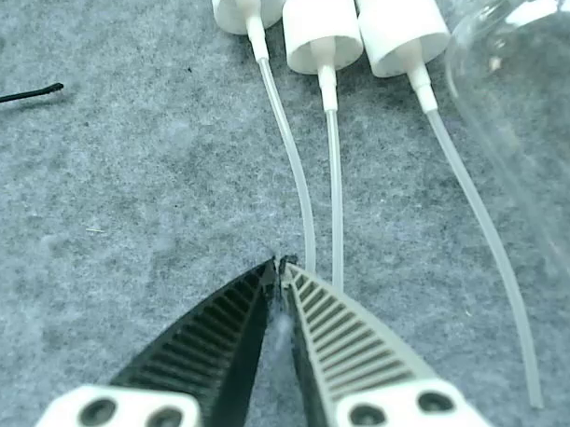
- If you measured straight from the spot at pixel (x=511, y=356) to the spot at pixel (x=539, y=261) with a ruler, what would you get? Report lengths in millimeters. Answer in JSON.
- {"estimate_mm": 29}
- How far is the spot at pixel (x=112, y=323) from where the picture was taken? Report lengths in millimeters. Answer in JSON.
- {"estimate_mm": 147}
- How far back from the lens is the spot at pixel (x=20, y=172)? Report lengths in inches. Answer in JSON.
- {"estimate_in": 6.2}
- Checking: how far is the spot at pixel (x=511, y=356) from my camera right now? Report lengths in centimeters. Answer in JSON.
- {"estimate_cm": 12.4}
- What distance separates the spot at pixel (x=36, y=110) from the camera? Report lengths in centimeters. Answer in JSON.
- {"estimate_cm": 15.8}
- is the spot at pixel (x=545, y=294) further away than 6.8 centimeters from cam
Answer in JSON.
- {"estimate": true}
